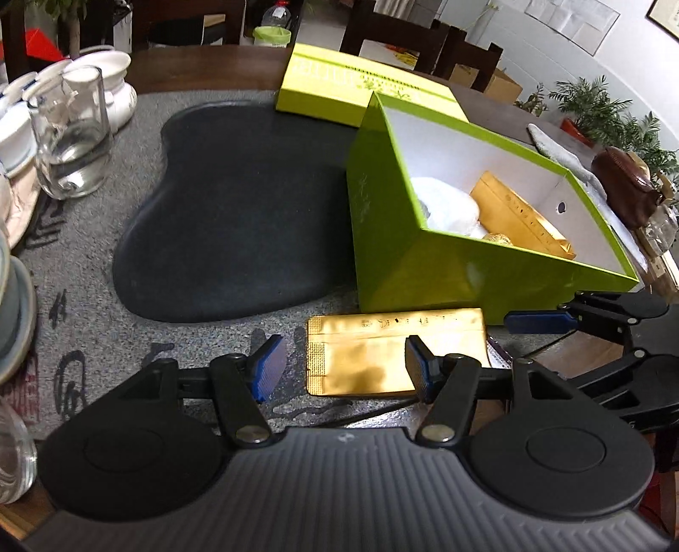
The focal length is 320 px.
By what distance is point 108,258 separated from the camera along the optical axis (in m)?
0.187

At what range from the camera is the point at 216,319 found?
19.2 centimetres

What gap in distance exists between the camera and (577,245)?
0.314 meters

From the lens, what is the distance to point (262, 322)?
0.662 ft

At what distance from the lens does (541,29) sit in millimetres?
1946

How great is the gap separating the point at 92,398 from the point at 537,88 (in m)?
3.231

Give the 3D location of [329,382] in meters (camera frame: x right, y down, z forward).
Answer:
(-0.010, 0.069, 0.181)

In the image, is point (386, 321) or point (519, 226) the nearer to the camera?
point (386, 321)

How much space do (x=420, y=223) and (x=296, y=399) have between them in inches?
4.94

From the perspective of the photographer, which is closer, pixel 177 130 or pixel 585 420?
pixel 585 420

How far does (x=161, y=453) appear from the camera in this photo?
4.8 cm

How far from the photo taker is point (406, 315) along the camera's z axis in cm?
19.9

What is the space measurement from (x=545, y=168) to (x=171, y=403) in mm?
425

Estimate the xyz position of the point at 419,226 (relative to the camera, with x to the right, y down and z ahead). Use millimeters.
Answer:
(36, -20, 152)

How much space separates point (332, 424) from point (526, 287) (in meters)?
0.165

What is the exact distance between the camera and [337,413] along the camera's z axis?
18.2 cm

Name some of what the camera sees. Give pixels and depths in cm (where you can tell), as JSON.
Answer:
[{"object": "black stone tray", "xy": [238, 212], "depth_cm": 24.7}, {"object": "brown pouch", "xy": [624, 183]}, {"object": "glass pitcher", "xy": [72, 136]}, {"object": "open lime-green box", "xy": [395, 259], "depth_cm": 17.6}, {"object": "green box lid", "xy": [361, 85], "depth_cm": 38.9}]

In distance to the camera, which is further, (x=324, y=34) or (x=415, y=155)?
(x=324, y=34)
